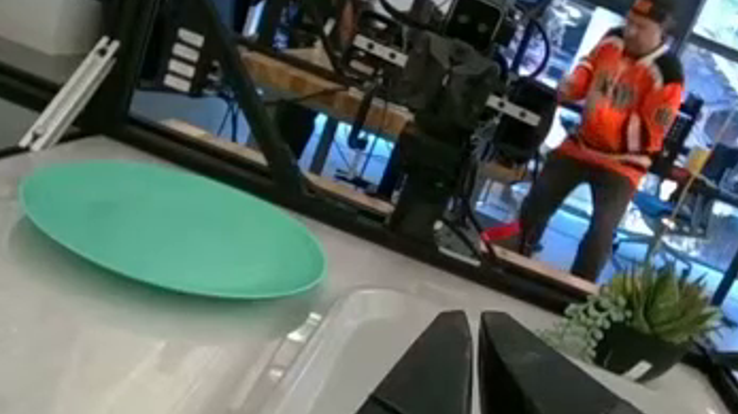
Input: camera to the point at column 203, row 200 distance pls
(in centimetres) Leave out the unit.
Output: 67.0
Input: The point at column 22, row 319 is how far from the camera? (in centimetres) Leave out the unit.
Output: 41.6
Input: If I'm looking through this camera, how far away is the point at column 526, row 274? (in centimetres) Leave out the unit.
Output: 77.8
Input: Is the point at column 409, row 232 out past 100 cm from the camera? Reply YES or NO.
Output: NO
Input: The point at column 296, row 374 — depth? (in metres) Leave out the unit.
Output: 0.436
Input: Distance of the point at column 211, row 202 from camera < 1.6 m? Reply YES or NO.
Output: YES
